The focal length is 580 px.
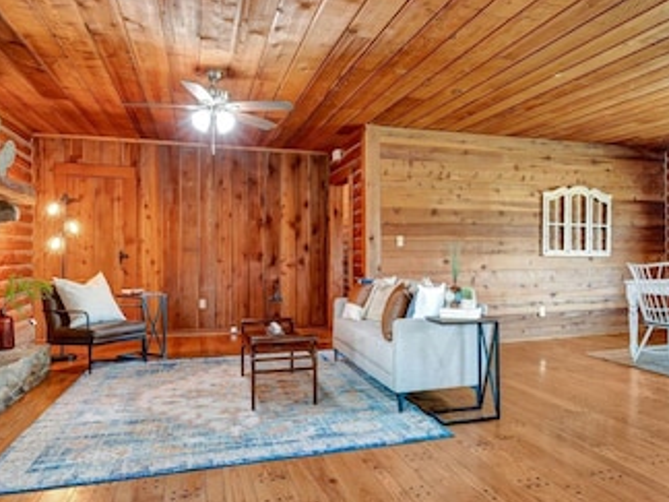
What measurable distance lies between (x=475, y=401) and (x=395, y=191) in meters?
2.95

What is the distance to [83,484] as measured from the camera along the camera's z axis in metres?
2.88

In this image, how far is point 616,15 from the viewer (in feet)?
10.4

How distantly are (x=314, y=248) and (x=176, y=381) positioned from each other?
365 centimetres

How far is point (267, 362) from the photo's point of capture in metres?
5.66

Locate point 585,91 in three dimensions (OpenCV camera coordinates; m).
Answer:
(2.20, -1.39, 4.78)

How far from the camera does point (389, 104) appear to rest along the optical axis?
5.43 meters

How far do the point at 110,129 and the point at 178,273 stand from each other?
193cm

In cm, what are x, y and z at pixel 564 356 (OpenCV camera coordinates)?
(242, 110, 569)

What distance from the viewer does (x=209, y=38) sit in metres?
3.97

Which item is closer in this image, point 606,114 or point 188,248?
point 606,114

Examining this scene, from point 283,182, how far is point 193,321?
2199 mm

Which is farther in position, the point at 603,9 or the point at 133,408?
the point at 133,408

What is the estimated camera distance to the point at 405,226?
644cm

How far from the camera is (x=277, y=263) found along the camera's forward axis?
8.19m

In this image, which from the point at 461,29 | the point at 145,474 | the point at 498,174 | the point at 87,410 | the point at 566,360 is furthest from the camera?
the point at 498,174

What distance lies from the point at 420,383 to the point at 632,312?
2846 millimetres

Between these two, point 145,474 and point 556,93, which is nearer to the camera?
point 145,474

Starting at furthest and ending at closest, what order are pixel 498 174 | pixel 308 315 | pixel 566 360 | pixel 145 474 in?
pixel 308 315, pixel 498 174, pixel 566 360, pixel 145 474

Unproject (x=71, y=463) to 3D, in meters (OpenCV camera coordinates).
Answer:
(-1.30, 1.09, 3.15)

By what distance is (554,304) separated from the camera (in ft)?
22.9

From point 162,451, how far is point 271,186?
5.25 metres

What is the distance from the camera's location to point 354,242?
271 inches
